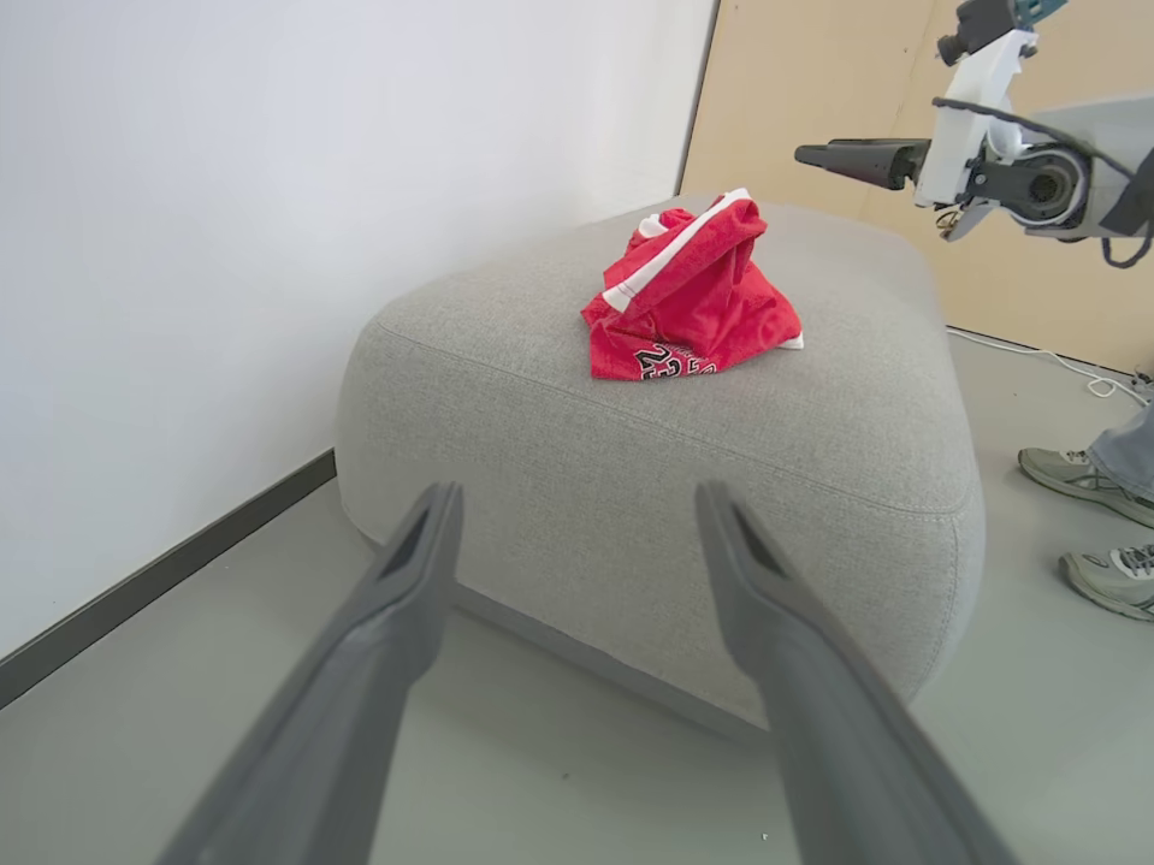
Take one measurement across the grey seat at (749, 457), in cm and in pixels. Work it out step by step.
Real size ~ 56.1 cm
Edge pixels: (356, 528), (966, 418)
Size in the image = sqrt((966 - 356)**2 + (528 - 418)**2) = 620 px
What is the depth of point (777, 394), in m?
0.441
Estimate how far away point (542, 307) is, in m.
0.518
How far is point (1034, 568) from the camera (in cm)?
88.4
